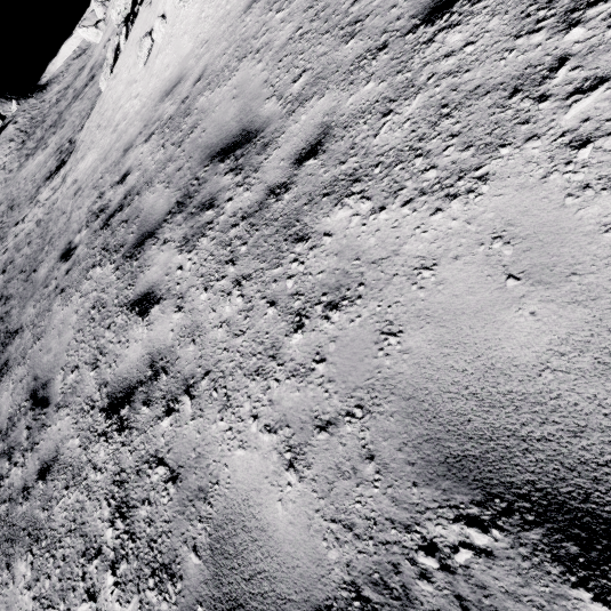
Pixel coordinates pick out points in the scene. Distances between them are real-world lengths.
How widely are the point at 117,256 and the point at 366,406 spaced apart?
445cm

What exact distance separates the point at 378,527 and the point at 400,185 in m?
1.77

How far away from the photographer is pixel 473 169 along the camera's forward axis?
1.90 metres

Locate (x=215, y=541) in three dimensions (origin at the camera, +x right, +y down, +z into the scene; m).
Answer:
(-0.51, 1.32, 2.03)

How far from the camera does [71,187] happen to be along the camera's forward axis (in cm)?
1204

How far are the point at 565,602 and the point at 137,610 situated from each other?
2270mm

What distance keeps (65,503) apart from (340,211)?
3.46 metres

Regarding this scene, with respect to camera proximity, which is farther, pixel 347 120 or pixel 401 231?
pixel 347 120

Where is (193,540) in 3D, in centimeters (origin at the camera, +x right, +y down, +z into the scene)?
(-66, 138, 213)

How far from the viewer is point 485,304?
162 cm

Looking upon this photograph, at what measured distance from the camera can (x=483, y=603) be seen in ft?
4.12

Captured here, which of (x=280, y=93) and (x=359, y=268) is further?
(x=280, y=93)

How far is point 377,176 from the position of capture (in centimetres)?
233

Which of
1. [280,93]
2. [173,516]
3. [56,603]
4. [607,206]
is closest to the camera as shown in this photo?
[607,206]

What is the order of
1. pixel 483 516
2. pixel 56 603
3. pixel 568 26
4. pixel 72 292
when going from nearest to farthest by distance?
pixel 483 516
pixel 568 26
pixel 56 603
pixel 72 292

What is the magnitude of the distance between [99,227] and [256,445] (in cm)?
593

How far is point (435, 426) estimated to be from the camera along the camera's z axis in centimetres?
157

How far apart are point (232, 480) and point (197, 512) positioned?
34 centimetres

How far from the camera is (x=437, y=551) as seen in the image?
4.56 feet

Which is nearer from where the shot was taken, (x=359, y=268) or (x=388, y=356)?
(x=388, y=356)

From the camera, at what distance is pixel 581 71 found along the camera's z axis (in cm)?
172

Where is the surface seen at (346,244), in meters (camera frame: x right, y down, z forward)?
(0.25, -0.38, 2.29)

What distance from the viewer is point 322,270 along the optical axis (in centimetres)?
234
